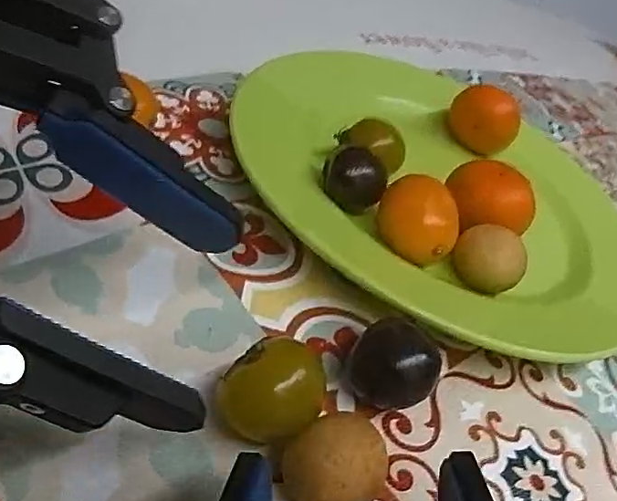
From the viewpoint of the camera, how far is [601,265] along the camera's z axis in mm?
254

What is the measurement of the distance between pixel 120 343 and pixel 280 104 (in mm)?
145

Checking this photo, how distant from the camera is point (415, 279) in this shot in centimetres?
19.5

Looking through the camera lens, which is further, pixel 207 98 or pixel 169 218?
pixel 207 98

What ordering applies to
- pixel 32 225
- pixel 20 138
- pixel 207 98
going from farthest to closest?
pixel 207 98 > pixel 20 138 > pixel 32 225

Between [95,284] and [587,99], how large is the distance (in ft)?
1.798

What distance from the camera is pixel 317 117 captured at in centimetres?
27.6

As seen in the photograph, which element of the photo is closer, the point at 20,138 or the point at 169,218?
the point at 169,218

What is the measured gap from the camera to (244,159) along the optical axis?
8.15 inches

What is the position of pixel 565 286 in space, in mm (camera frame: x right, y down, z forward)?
(117, 14, 239)

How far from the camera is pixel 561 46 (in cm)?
71.1

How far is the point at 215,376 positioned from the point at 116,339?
0.032m

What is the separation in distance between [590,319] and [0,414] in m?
0.216

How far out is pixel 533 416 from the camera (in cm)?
18.7

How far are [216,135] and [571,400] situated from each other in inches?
7.55

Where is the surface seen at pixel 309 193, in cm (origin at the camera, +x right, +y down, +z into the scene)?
(0.0, -2.2, 21.6)

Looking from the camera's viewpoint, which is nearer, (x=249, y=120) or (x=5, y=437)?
(x=5, y=437)

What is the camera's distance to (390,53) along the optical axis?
1.355 ft

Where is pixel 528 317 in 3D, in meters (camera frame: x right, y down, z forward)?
(0.083, 0.024, 0.202)

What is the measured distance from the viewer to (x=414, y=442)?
165mm

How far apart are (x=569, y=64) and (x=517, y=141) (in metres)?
0.417

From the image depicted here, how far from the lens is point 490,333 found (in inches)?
7.07

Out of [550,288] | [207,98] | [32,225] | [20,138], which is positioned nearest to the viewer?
[32,225]
